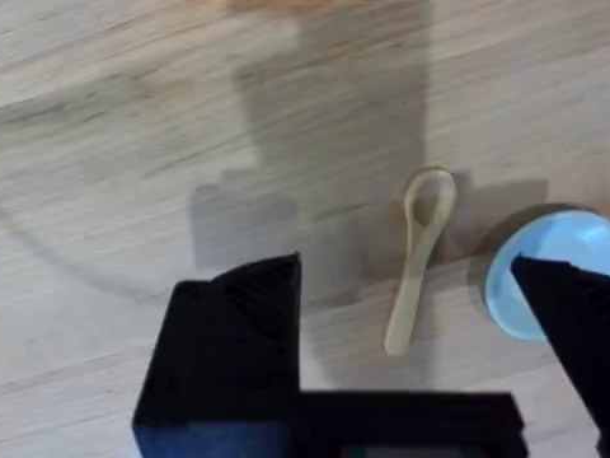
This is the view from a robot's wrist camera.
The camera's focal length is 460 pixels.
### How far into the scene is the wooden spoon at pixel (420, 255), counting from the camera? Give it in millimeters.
245 millimeters.

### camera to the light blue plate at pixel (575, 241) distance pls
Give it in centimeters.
25.0 centimeters from the camera.

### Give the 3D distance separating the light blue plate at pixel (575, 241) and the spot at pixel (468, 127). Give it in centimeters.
Somewhere around 9.0 centimeters.

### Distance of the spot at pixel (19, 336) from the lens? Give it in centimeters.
Maybe 24.8 centimeters.

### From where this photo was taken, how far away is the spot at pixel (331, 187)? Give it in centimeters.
The depth is 23.1 centimeters.

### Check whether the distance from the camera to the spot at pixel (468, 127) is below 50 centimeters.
Yes

